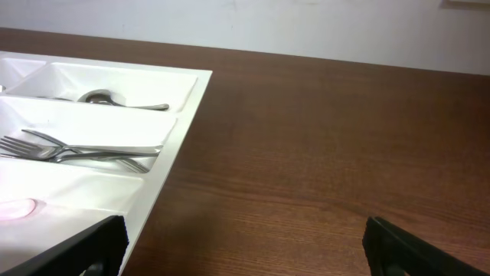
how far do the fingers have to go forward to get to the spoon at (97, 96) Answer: 30.9 centimetres more.
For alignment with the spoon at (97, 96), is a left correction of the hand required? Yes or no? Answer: Yes.
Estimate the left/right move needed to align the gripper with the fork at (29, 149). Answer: 27.0 centimetres left, more or less.
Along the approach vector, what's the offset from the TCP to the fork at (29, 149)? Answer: 20.2 centimetres forward.
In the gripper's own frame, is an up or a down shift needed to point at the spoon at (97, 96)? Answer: Move the gripper down.
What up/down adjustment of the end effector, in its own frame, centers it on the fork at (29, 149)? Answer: Shift 7.2 centimetres down.
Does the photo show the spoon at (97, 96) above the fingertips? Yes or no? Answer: Yes.
